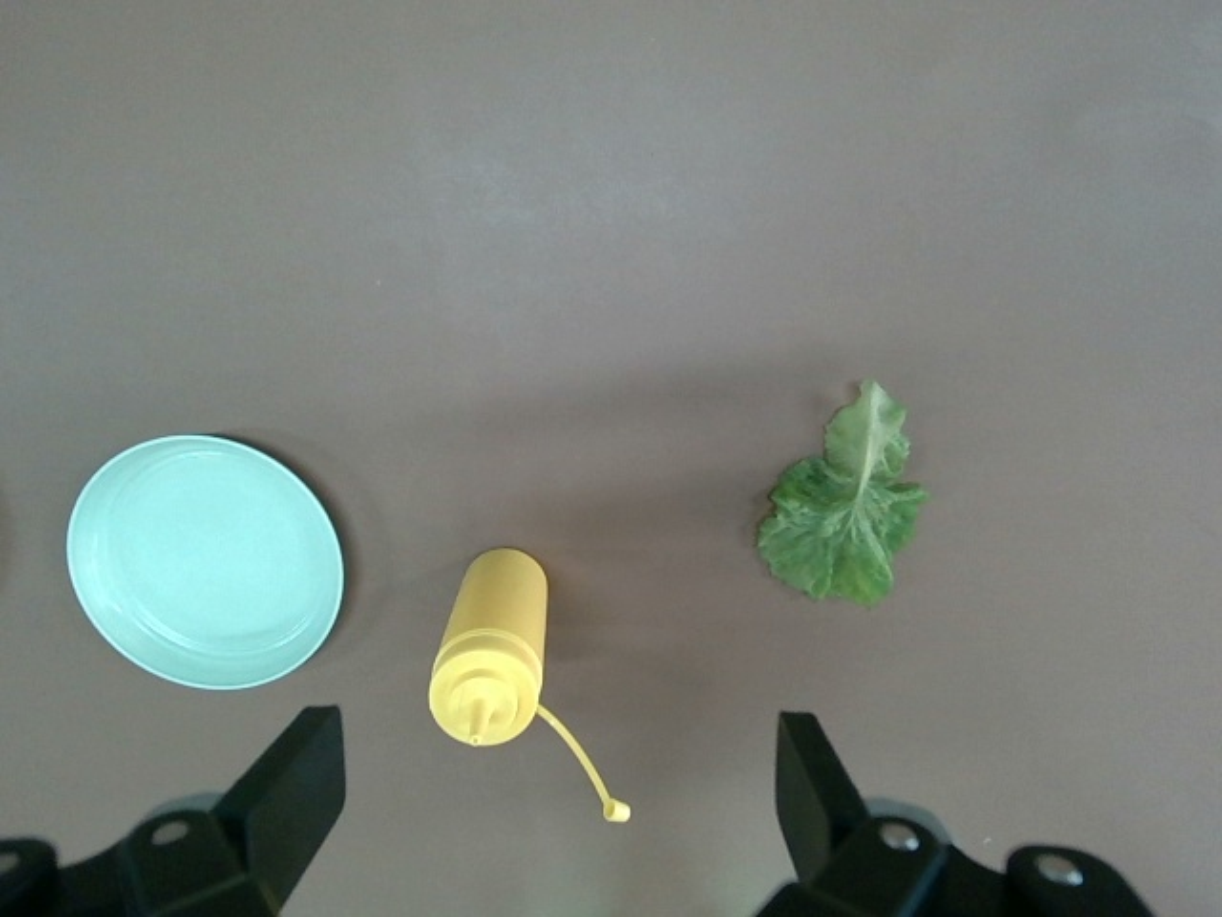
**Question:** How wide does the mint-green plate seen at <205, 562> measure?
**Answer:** Maybe 19.7 cm.

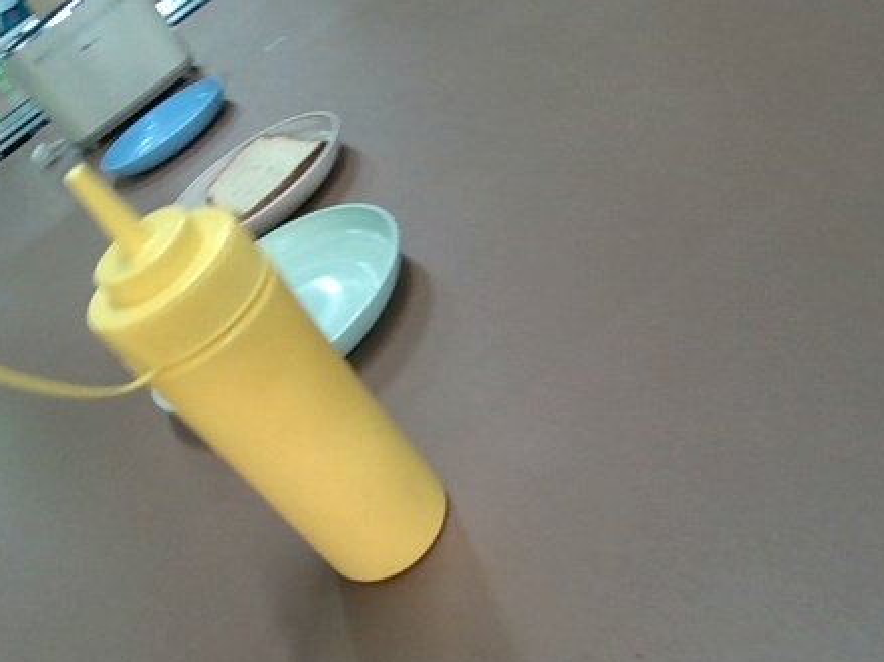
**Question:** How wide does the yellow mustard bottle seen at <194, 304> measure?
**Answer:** Maybe 5.7 cm.

